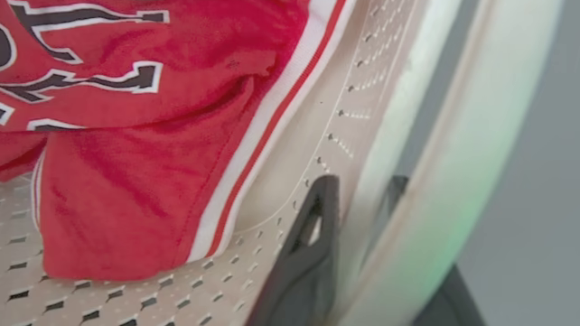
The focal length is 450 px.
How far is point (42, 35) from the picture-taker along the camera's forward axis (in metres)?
0.183

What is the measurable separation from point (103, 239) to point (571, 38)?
0.393 metres

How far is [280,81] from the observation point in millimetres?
190

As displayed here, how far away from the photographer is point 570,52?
36.4cm

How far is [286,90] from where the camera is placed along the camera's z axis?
0.189m

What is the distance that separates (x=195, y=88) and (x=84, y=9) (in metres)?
0.050

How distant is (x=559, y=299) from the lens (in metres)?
0.383

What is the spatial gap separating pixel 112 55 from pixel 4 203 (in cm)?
8.3

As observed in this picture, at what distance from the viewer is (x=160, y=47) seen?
0.183m

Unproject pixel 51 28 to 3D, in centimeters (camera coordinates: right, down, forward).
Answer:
(-9.0, -5.1, 18.2)

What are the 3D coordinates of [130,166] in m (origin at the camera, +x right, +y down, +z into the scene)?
(-0.062, 0.001, 0.186)

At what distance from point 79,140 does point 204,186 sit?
0.172 ft

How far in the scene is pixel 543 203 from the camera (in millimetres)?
377

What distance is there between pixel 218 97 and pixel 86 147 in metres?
0.055

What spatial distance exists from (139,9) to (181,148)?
56 mm

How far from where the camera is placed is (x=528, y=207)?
37.8 cm

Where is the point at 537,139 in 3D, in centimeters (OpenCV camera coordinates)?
(22.0, -2.1, 37.2)

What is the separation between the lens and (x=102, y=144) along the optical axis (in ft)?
0.614
